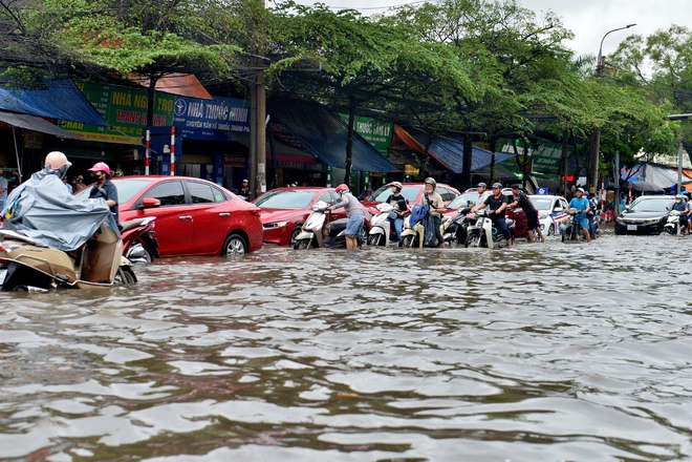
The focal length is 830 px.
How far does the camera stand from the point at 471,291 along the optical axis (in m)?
9.93

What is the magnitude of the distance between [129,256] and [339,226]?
289 inches

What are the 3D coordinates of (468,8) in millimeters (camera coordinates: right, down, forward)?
(4727, -8582, 32062)

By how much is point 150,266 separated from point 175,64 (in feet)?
37.2

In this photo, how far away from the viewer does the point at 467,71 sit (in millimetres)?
29281

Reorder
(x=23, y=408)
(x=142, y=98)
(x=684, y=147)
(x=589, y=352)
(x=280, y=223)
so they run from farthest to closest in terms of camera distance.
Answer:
(x=684, y=147)
(x=142, y=98)
(x=280, y=223)
(x=589, y=352)
(x=23, y=408)

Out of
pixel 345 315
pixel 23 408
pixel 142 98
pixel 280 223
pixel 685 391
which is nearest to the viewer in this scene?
pixel 23 408

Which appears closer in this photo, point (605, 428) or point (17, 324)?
point (605, 428)

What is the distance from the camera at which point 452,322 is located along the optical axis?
7.45 meters

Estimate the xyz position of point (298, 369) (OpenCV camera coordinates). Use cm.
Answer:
(-31, 89, 537)

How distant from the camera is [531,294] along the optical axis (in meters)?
9.72

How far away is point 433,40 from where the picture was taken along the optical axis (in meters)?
31.3

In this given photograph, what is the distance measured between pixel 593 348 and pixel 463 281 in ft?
15.3

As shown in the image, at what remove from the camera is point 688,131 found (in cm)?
6234

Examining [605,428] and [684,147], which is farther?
[684,147]

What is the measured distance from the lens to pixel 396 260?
563 inches

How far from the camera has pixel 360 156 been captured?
107 ft

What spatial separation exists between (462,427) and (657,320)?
4.55 meters

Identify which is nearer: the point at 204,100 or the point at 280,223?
the point at 280,223

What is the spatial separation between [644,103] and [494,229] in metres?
22.9

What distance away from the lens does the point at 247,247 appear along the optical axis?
1447cm

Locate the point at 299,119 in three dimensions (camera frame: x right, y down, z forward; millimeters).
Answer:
(-1709, -4090, 30344)

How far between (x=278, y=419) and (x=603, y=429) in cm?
165
